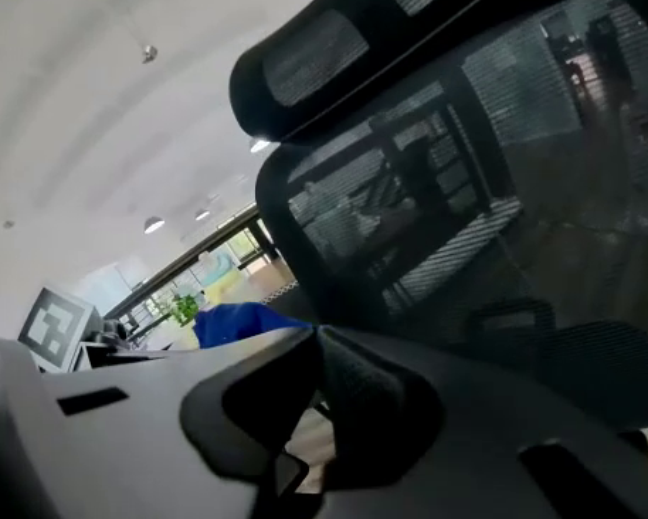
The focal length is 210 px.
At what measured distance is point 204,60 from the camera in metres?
2.135

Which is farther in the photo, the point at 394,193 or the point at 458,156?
the point at 394,193

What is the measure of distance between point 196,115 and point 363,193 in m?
4.675

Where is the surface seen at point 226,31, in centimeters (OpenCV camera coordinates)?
(-139.7, -314.9, 183.7)

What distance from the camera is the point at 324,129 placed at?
0.685 ft

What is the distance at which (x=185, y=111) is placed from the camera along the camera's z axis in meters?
2.889

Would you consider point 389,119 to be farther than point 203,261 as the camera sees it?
No

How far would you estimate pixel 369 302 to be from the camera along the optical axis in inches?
10.31

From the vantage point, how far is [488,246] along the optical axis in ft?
0.539

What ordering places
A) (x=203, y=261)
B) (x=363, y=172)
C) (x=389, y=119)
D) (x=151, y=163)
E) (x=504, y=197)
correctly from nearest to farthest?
(x=504, y=197) → (x=389, y=119) → (x=363, y=172) → (x=203, y=261) → (x=151, y=163)

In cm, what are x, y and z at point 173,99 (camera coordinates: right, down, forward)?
(-253.7, -256.9, 250.4)

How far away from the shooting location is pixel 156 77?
191.6 centimetres

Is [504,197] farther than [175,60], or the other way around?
[175,60]

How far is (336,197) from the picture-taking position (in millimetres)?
236

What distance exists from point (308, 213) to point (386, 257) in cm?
11.0

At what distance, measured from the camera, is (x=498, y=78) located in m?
0.102

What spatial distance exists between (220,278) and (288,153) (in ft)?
1.255

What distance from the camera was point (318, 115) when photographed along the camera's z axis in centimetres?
19.3

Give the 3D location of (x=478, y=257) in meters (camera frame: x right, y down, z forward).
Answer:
(0.140, 0.002, 0.173)

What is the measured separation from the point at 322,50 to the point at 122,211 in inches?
263.64

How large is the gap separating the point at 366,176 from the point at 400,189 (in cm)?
3.8

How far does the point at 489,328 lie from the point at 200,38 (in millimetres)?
3880

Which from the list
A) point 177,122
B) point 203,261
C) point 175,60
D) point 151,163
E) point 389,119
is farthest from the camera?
point 151,163
